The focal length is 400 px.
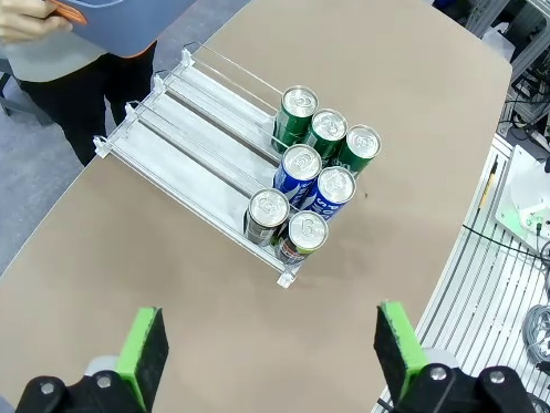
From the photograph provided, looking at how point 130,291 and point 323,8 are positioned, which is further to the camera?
point 323,8

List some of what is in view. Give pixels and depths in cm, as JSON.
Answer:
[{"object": "dispenser", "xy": [182, 131], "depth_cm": 64.4}]

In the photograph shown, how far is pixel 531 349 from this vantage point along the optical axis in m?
0.754

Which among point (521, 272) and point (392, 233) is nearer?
point (392, 233)

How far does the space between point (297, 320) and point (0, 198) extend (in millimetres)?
1445

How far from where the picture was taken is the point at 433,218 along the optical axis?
2.218 ft

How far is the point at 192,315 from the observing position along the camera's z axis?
1.856 feet

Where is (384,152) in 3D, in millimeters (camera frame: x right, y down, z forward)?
(199, -97, 702)

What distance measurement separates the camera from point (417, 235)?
0.662 metres

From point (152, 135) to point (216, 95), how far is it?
0.134m

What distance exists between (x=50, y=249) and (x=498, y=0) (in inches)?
73.25

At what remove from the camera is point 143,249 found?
0.583 meters

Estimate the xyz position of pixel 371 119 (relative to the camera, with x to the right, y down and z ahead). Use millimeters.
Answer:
(181, -163, 720)

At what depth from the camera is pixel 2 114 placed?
150.6 cm

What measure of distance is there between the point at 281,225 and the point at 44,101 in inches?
23.59

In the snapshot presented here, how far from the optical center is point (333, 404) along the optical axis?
554mm

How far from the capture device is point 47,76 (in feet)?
2.152

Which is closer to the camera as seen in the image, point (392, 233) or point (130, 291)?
point (130, 291)
